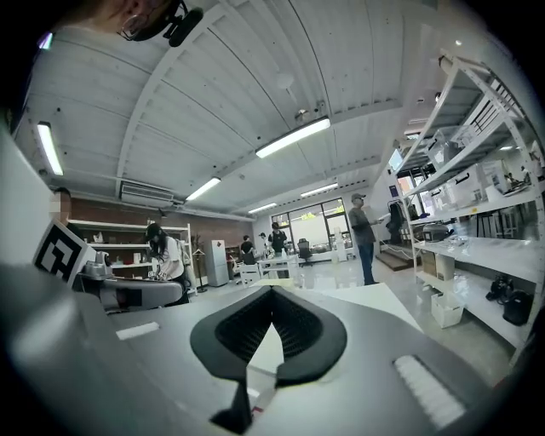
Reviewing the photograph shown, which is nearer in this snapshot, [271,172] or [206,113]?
[206,113]

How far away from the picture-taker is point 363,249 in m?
1.797

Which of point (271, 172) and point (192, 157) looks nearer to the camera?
point (192, 157)

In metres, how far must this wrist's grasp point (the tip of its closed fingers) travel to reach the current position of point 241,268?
2.002

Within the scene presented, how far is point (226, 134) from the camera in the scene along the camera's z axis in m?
1.773

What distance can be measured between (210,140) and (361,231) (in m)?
2.880

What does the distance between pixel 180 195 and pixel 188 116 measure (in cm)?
256.9

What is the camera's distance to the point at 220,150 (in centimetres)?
207.6

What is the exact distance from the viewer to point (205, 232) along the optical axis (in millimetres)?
4374

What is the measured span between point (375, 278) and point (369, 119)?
3.090m

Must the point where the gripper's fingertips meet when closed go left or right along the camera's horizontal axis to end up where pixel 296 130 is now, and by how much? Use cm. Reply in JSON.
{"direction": "right", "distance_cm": 36.1}

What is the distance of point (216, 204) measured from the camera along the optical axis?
14.867ft

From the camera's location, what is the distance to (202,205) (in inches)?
169.36

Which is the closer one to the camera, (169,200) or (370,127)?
(370,127)

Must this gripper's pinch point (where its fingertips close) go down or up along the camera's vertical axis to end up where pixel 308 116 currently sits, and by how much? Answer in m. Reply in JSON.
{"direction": "up", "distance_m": 1.377}

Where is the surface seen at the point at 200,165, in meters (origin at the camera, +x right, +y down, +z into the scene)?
(-1.437, -1.166, 2.320)

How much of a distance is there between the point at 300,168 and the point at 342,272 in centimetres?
307.1

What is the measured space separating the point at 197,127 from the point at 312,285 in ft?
12.289

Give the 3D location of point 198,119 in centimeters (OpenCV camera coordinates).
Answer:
(-100.0, -143.3, 137.0)

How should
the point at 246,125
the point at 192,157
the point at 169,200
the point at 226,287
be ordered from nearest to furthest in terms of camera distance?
the point at 246,125
the point at 192,157
the point at 169,200
the point at 226,287

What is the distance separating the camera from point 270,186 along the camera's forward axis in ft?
12.892

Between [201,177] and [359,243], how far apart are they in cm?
348.9

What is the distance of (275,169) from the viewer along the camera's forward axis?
3.054m

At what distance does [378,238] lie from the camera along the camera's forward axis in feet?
12.900

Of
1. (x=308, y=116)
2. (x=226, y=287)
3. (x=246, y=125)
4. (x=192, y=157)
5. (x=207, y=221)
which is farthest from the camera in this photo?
(x=207, y=221)

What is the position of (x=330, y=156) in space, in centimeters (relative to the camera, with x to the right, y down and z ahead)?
(143.8, -158.8, 271.9)

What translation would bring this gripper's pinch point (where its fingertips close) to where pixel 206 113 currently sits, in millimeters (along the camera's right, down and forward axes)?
(-856, -1517, 1211)
